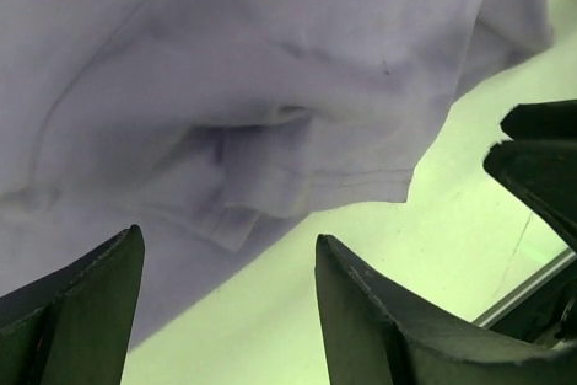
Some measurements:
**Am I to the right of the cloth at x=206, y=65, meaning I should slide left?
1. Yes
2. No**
1

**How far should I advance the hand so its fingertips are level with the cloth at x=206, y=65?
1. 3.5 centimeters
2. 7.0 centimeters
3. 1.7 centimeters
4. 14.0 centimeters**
2

